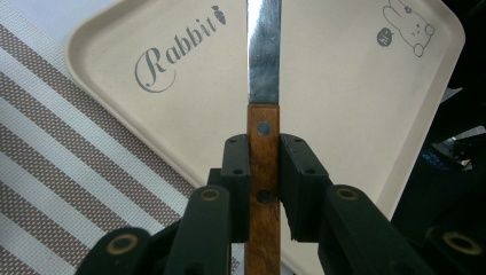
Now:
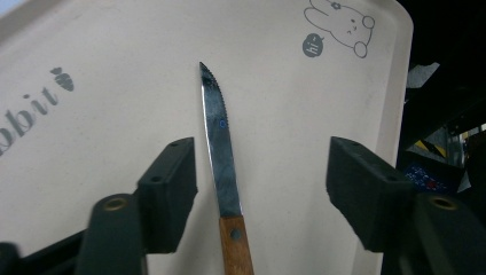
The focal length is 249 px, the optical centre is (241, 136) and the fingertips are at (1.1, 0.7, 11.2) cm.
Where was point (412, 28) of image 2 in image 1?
[463, 42]
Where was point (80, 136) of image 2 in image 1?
[229, 57]
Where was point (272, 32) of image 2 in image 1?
[357, 19]
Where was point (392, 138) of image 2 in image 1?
[426, 123]
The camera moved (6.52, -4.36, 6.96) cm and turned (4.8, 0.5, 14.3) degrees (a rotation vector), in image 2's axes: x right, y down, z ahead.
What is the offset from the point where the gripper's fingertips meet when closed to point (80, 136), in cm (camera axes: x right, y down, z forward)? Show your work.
In image 1: (229, 57)
Lens distortion: small
With the camera's turn undone = (229, 57) rotated by (-4.8, -0.5, -14.3) degrees = (211, 85)
Disparity in x = 211 - 80 = 131 px
Pixels from centre = 211 - 241 = -30 px
Depth = (focal length * move right - pixels from centre * move ahead) / disparity = (249 * 6.52 - (-30) * 6.96) / 131 = (1623.48 - (-208.8)) / 131 = 1832.28 / 131 = 14.0 cm
Right of the camera = (x - centre x) * depth / focal length = (80 - 241) * 14.0 / 249 = -9.1 cm
Down from the camera = (y - centre y) * depth / focal length = (136 - 136) * 14.0 / 249 = 0.0 cm
From the fingertips = (right, down, depth) - fingertips = (-9.1, 0.0, 14.0) - (1.1, 0.7, 11.2) = (-10.2, -0.7, 2.8) cm
Would the fingertips close on that exact spot? no
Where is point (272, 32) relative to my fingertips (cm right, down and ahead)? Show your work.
In image 1: (357, 19)
Lens distortion: small
With the camera's turn undone = (357, 19) rotated by (-4.8, -0.5, -14.3) degrees = (321, 20)
Disparity in x = 321 - 272 = 49 px
Pixels from centre = 321 - 241 = 80 px
Depth = (focal length * move right - pixels from centre * move ahead) / disparity = (249 * 6.52 - 80 * 6.96) / 49 = (1623.48 - 556.8) / 49 = 1066.68 / 49 = 21.8 cm
Right of the camera = (x - centre x) * depth / focal length = (272 - 241) * 21.8 / 249 = 2.7 cm
Down from the camera = (y - centre y) * depth / focal length = (32 - 136) * 21.8 / 249 = -9.1 cm
From the fingertips = (right, down, depth) - fingertips = (2.7, -9.1, 21.8) - (1.1, 0.7, 11.2) = (1.6, -9.8, 10.6) cm
Would the fingertips close on that exact spot? no
